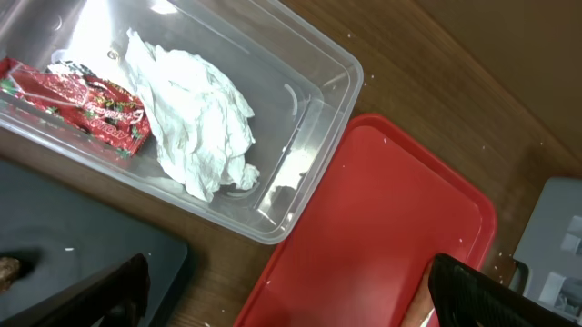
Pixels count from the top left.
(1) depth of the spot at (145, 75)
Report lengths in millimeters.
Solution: 291 millimeters.
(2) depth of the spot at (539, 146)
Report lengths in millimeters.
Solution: 495 millimeters.
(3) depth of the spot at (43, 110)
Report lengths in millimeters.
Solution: 265 millimeters.
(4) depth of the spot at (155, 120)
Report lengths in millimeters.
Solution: 281 millimeters.
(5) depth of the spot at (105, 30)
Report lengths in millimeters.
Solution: 294 millimeters.
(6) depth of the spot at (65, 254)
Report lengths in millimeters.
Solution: 288 millimeters.
